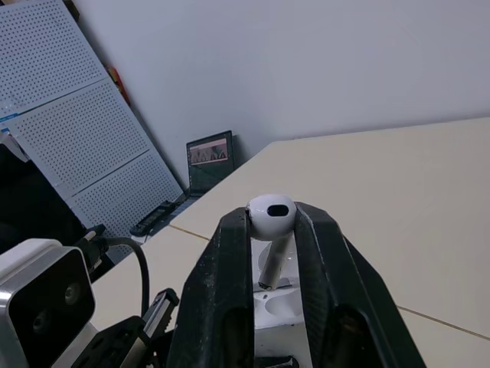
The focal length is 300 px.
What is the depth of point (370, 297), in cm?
6.2
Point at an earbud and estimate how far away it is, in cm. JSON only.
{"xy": [271, 211], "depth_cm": 9.7}
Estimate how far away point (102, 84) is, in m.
1.144
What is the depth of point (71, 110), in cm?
108.2
